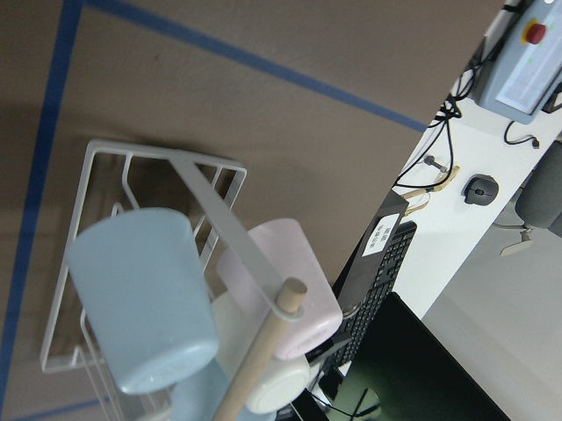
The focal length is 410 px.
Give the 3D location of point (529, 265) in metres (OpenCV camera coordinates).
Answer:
(1.336, 0.303, 2.184)

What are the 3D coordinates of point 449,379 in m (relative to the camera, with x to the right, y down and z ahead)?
(0.233, 0.238, 0.565)

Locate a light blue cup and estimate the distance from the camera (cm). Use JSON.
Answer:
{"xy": [141, 290], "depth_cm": 21.9}

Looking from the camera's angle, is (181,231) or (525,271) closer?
(181,231)

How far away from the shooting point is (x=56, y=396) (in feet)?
1.375

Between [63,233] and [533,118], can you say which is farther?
[533,118]

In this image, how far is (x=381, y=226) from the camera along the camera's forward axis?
2.144 ft

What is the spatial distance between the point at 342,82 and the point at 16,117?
266mm

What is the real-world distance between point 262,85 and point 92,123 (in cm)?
13.6

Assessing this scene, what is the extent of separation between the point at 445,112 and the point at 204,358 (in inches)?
18.96

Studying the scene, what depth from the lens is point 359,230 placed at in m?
0.551

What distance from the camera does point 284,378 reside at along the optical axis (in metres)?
0.301

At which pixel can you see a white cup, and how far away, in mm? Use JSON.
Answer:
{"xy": [282, 377], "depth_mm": 299}

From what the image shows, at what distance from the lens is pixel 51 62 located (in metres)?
0.248

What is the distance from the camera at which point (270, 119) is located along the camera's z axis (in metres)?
0.363

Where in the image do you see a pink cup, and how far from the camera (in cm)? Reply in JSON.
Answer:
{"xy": [291, 263], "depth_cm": 29.0}

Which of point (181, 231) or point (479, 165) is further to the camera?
point (479, 165)

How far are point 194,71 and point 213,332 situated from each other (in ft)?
0.615

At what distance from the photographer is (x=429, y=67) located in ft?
1.432

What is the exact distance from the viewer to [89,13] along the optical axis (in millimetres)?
244
